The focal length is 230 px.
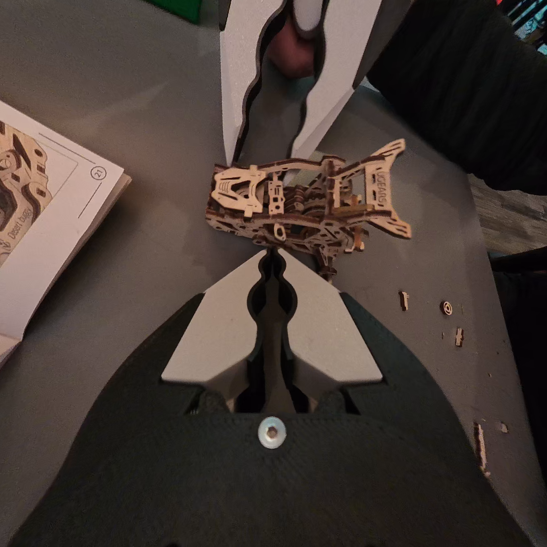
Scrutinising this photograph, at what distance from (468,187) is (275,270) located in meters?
0.338

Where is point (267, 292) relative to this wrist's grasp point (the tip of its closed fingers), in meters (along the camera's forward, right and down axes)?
(0.002, -0.004, 0.028)

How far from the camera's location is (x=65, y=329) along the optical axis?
0.349 ft

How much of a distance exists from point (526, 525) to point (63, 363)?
384 millimetres

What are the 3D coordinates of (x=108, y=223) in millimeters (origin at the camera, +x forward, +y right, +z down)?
(123, -89, -27)

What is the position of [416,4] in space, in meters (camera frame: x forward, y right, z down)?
(0.186, 0.116, -0.218)

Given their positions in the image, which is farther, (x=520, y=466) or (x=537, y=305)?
(x=537, y=305)

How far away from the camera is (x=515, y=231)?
6.340 ft

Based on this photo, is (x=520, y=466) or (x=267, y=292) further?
(x=520, y=466)

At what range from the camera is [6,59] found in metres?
0.120

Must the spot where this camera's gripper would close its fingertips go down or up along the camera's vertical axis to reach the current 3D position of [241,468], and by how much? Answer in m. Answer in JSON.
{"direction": "down", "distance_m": 0.053}

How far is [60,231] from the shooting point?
0.325 feet

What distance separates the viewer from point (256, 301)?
102 mm

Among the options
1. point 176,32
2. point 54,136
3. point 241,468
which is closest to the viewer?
point 241,468

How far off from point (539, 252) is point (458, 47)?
1.351 ft

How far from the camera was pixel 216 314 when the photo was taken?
8.5 cm

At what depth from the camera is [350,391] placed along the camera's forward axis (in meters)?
0.061

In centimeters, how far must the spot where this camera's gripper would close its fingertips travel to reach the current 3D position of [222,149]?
8.2

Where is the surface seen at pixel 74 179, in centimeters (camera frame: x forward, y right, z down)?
(10.2, -8.9, -4.2)

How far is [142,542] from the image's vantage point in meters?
0.036

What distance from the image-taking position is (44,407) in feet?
0.321

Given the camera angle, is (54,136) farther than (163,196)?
No

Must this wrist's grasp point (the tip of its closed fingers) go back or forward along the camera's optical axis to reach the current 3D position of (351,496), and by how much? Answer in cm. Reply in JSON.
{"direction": "back", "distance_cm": 11.1}

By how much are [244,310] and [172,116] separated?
14.7 cm

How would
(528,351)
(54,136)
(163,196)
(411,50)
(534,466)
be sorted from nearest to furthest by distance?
1. (54,136)
2. (163,196)
3. (411,50)
4. (534,466)
5. (528,351)

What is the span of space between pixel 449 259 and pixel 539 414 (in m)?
0.185

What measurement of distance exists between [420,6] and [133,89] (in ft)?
0.773
